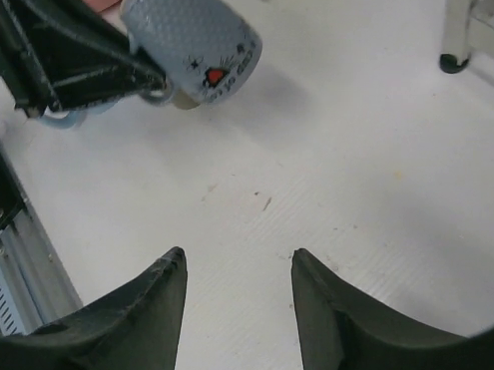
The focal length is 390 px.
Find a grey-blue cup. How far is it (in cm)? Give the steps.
Position in the image: (207, 49)
Endpoints: (121, 3), (236, 89)
Span in pixels = sqrt((236 - 121)^2 + (89 - 3)^2) = 144 px
Physical span ≈ 9.4 cm
Depth = focal length * physical span / span in pixels = 390 * 9.4 / 144 = 25.5 cm
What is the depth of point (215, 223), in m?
0.395
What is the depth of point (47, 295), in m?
0.479
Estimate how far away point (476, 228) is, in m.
0.290
